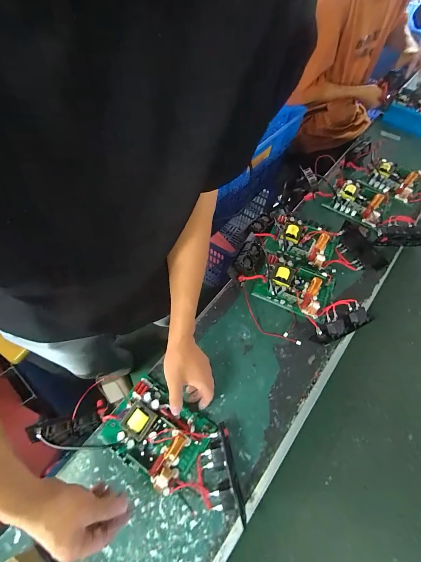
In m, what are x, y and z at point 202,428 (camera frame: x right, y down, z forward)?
(-0.016, 0.277, 0.460)

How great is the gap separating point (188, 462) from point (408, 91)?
1346 mm

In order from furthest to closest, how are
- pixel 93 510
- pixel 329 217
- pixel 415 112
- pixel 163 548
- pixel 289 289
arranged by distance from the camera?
pixel 415 112 > pixel 329 217 > pixel 289 289 > pixel 163 548 > pixel 93 510

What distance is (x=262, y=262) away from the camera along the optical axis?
63.0 cm

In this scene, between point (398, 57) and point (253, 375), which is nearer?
point (253, 375)

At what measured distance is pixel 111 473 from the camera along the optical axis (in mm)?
426

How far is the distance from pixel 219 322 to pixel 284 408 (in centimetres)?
21.3

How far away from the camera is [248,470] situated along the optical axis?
0.430 meters

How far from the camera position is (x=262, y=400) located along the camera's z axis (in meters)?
0.482

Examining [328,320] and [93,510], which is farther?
[328,320]

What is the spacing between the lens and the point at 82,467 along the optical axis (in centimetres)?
42.9

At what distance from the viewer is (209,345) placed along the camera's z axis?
0.532 m

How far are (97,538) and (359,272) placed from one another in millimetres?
703

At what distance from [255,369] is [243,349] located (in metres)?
0.045

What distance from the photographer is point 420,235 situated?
627 mm

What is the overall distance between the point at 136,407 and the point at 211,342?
0.190 meters

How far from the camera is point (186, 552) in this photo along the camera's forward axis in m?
0.381

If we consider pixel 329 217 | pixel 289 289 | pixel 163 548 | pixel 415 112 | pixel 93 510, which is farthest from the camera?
pixel 415 112

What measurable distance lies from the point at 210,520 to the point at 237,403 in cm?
17.8

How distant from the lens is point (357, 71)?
916mm

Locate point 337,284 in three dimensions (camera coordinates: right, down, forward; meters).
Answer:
(0.310, 0.009, 0.596)

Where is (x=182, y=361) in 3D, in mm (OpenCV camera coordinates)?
(-47, 134, 409)
